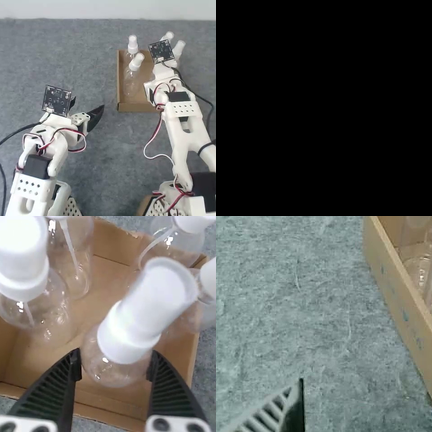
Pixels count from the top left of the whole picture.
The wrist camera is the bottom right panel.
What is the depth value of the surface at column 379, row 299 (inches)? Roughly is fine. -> Depth: 12 in.
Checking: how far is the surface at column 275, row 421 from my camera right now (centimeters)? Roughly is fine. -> About 11 cm.
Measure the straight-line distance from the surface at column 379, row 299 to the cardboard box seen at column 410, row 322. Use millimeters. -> Best guess: 46 mm.
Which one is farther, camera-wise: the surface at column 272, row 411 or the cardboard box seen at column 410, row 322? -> It's the cardboard box seen at column 410, row 322.
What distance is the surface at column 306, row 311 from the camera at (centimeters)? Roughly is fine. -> The camera is 30 cm from the surface at column 306, row 311.
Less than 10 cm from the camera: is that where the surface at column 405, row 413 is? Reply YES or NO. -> NO
